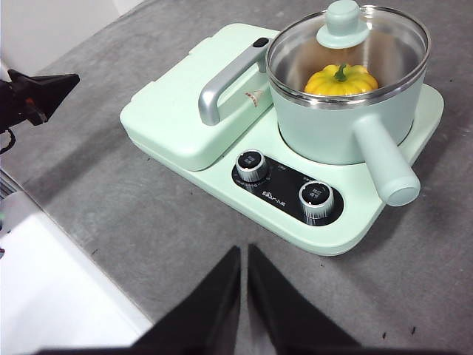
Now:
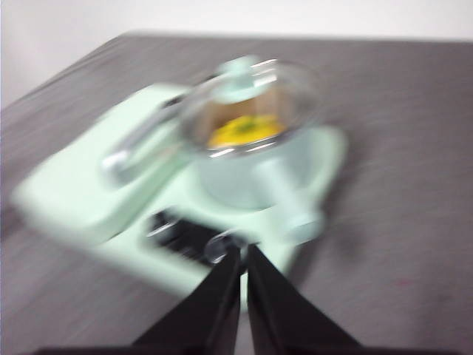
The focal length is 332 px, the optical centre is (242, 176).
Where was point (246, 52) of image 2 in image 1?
out of view
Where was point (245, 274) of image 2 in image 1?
[326, 226]
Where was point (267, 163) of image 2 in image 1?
[366, 118]
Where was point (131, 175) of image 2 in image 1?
[221, 115]
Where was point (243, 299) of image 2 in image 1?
[319, 248]
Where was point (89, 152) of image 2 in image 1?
[181, 87]
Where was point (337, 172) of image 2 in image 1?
[433, 135]
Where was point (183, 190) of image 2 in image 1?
[268, 135]
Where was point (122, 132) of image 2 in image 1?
[212, 69]
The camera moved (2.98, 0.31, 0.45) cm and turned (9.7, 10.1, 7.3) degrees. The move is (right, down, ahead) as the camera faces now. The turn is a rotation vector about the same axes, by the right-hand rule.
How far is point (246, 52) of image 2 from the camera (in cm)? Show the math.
Same point in image 1: out of view, so can't triangulate
Depth: about 79.5 cm
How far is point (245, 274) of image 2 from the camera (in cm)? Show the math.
Same point in image 1: (326, 226)
Lens distortion: small
With the camera's turn undone = (326, 226) rotated by (-9.7, -10.1, -7.3) degrees = (277, 275)
Parallax in x = 277 - 245 = 32 px
Pixels from centre = 277 - 242 = 35 px
Depth = (focal length * move right - pixels from centre * move ahead) / parallax = (332 * 2.98 - 35 * 0.45) / 32 = (989.36 - 15.75) / 32 = 973.61 / 32 = 30.4 cm
